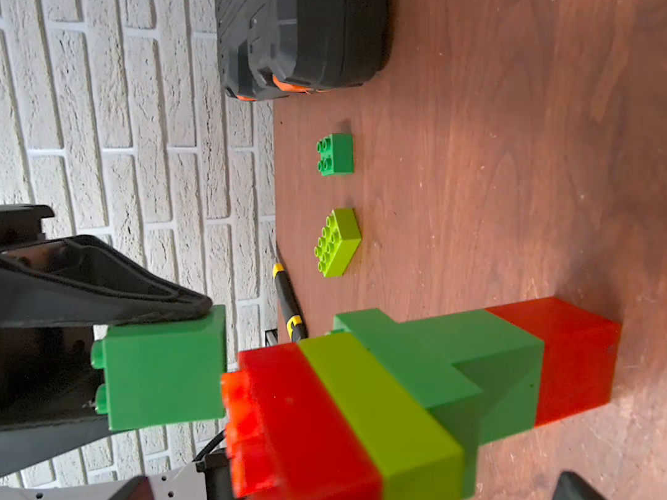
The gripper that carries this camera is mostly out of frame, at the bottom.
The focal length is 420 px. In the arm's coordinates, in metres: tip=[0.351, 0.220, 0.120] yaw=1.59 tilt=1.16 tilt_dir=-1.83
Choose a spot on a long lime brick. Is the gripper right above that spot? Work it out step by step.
Long lime brick: at (410, 445)
Spot straight below the gripper: (660, 397)
Error right in the picture: about 0.004 m
Error up in the picture: about 0.013 m, ignoring height (the point only appears below the landing spot because of the viewpoint)
Picture right, in the arm's axes = (cos(yaw), sin(yaw)) = (cos(1.59), sin(1.59)) = (-0.019, 1.000)
Picture up, in the arm's axes = (-sin(yaw), cos(yaw)) = (-1.000, -0.019)
Move = error right * picture right + error up * picture up = 0.004 * (-0.019, 1.000) + 0.013 * (-1.000, -0.019) = (-0.013, 0.004) m
Target = tip + move = (0.351, 0.220) + (-0.013, 0.004) = (0.338, 0.224) m
Length of the move = sqrt((-0.013)^2 + 0.004^2) = 0.014 m
Lined up (within 0.02 m)? 0.014 < 0.02, so yes
